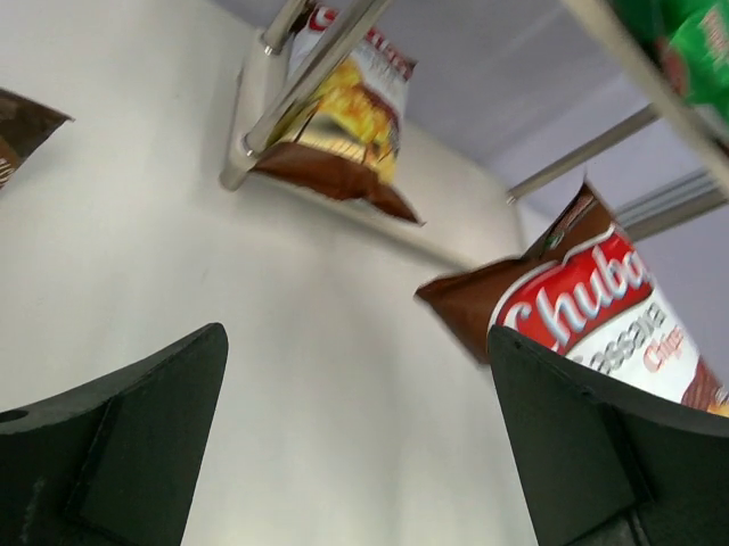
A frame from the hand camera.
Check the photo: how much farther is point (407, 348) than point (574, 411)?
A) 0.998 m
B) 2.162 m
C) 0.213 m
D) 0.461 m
D)
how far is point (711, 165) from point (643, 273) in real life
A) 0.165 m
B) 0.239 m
B)
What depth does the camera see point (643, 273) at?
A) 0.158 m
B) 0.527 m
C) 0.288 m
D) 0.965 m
C)
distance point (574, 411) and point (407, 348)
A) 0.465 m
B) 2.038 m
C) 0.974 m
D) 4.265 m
A)
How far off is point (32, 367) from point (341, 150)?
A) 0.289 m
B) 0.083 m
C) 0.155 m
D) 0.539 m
A)
